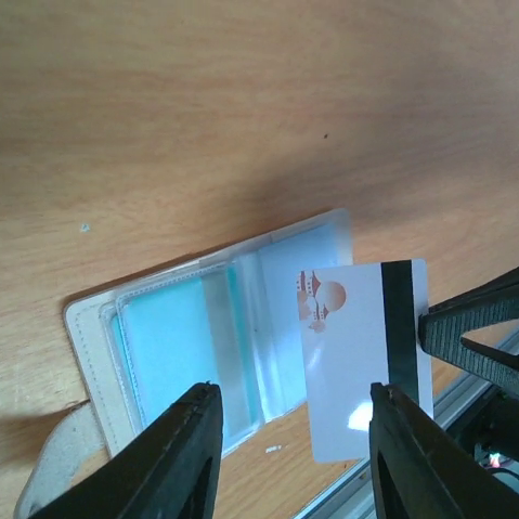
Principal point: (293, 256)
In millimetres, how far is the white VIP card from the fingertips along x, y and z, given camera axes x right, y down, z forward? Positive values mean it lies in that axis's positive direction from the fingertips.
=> 27, -11, 79
